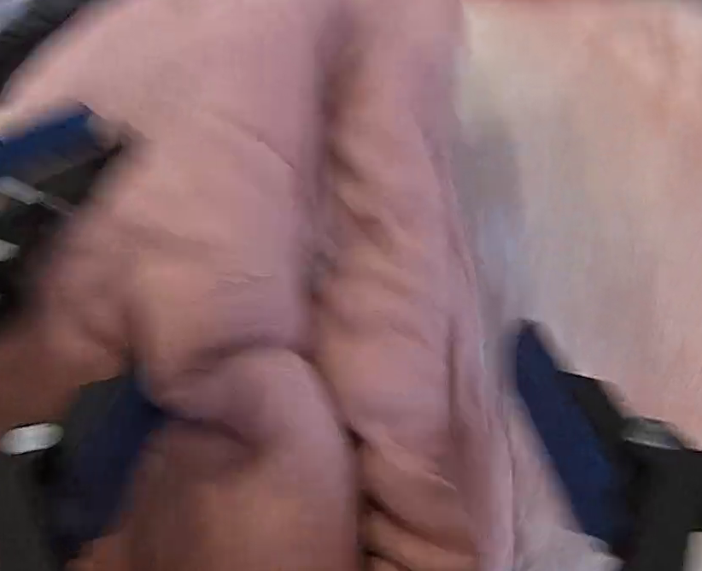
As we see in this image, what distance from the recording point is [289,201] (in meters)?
0.130

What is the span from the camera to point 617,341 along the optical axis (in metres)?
0.163

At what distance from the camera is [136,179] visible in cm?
13.2

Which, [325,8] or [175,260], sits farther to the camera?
[325,8]

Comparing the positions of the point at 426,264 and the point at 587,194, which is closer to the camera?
the point at 426,264

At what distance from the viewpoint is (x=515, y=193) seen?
0.681 feet

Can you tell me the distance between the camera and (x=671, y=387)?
5.82 inches

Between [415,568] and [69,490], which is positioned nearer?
[69,490]

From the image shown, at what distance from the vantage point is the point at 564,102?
0.225 m

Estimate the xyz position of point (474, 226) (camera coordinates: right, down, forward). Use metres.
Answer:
(0.049, -0.023, 0.206)

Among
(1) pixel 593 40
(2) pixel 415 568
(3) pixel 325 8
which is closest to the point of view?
(2) pixel 415 568

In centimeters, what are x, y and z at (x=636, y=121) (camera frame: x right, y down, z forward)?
(12.9, -6.8, 20.3)

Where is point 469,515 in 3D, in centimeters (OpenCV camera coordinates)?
(2.6, 5.2, 10.8)

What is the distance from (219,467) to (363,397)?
0.035 m

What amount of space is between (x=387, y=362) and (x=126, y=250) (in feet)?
0.227

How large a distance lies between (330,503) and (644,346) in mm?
118

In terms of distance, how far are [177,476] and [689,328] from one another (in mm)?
162

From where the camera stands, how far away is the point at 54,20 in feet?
1.397

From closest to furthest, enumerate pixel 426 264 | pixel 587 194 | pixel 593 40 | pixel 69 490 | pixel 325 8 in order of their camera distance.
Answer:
pixel 69 490 → pixel 426 264 → pixel 325 8 → pixel 587 194 → pixel 593 40

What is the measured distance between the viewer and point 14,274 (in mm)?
122

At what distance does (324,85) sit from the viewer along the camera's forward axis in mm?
153

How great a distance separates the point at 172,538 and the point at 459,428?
0.230 ft

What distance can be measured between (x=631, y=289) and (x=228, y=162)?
0.464ft
